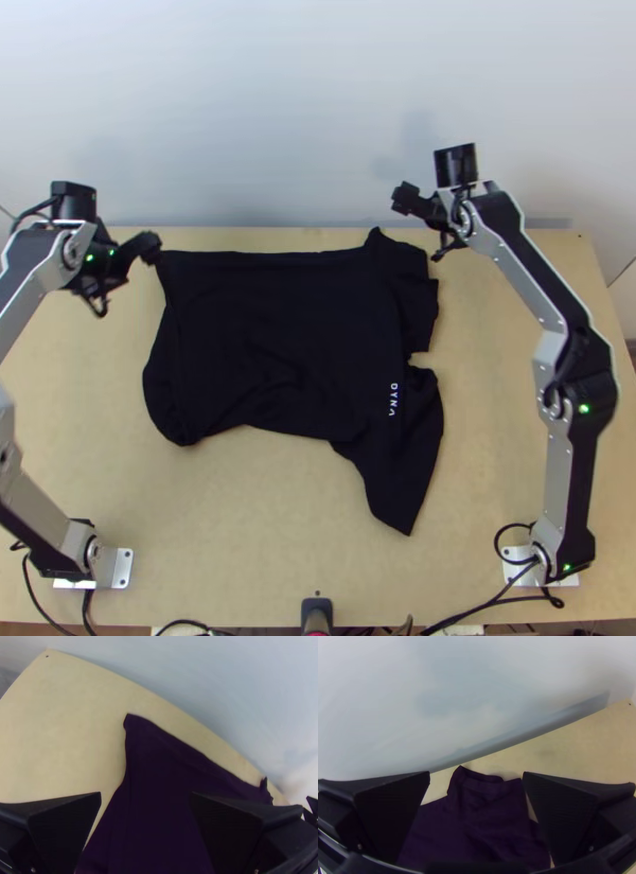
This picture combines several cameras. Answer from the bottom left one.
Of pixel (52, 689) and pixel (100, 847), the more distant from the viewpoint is pixel (52, 689).
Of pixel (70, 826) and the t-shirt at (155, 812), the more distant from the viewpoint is the t-shirt at (155, 812).
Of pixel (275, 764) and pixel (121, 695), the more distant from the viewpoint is pixel (275, 764).
